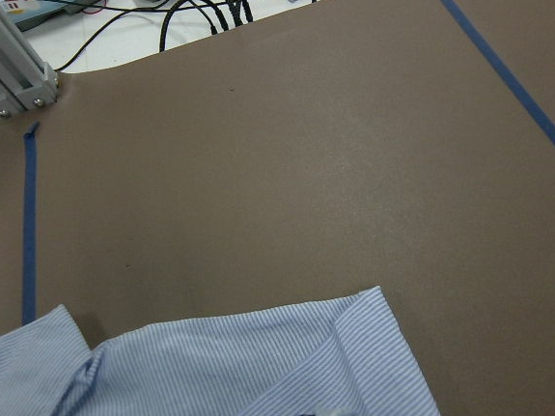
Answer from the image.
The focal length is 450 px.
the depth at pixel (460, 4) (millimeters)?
Its depth is about 404 millimeters.
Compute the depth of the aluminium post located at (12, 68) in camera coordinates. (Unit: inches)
Estimated at 14.8 inches.
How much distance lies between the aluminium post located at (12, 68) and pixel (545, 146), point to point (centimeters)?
That's roughly 42.8 centimeters.
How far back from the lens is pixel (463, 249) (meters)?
It's 0.292 meters away.
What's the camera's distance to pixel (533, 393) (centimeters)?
Close to 24.6 centimeters.
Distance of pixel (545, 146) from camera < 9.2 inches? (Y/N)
N.
